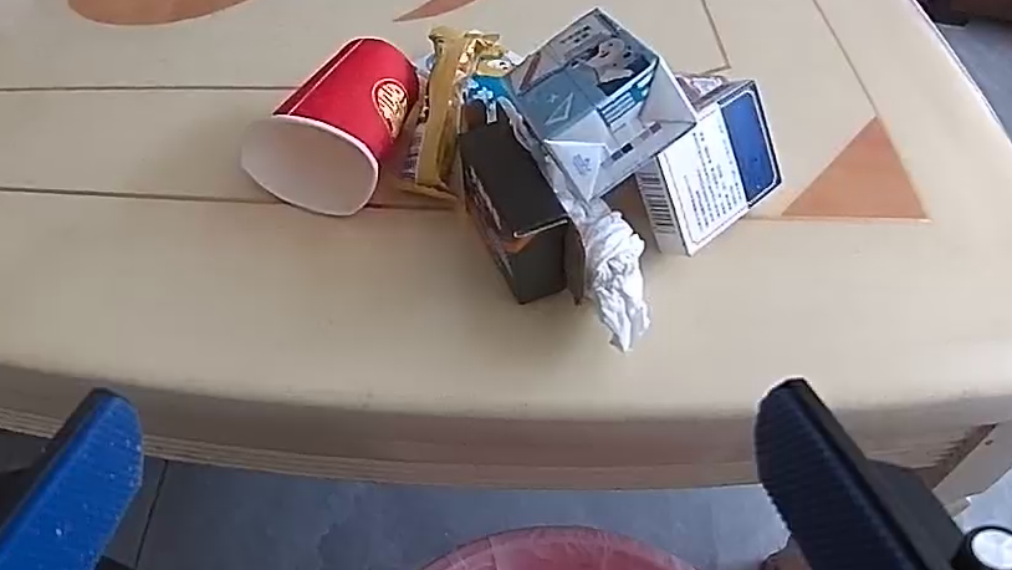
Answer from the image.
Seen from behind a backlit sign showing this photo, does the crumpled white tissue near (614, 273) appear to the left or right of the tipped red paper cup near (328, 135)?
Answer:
left
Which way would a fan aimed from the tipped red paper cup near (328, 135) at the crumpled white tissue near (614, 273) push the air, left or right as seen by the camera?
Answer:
right
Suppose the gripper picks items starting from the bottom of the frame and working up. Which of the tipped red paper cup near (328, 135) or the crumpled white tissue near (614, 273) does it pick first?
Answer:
the crumpled white tissue
